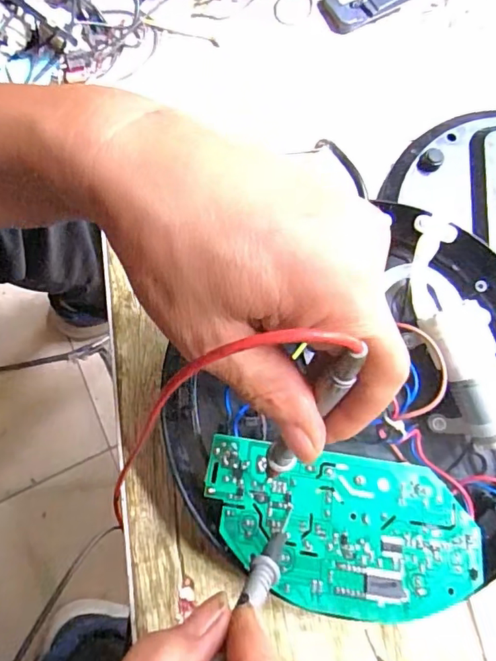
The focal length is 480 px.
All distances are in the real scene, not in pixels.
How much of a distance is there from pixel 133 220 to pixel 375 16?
1.012 meters

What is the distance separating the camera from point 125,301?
0.327 meters

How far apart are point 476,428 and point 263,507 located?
4.78 inches

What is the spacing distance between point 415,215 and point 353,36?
84.8 centimetres

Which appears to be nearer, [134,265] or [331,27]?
[134,265]

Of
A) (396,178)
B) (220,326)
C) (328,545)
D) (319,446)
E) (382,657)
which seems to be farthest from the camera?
(396,178)

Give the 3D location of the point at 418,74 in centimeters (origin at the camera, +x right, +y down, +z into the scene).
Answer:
(37.7, -57.0, 100.4)

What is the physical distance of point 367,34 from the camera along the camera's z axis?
3.032 ft

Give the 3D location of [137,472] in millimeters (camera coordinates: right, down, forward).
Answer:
(-67, 82, 306)

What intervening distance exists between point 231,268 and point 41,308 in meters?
0.732

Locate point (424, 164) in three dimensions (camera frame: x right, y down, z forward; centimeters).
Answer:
(12.9, -12.3, 34.3)

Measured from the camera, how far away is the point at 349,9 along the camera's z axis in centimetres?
88.9

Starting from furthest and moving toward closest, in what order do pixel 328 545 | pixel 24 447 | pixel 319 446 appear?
pixel 24 447 > pixel 328 545 > pixel 319 446

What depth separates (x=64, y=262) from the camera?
44.9cm

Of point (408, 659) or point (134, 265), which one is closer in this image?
point (134, 265)

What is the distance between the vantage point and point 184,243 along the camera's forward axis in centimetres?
14.1

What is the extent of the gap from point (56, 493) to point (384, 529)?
1.998 feet

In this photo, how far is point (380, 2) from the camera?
884 millimetres

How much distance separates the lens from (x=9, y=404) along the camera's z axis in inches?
30.12

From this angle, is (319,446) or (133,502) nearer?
(319,446)

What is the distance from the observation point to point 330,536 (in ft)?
0.891

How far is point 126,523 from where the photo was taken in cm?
30.3

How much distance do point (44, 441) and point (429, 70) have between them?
41.32 inches
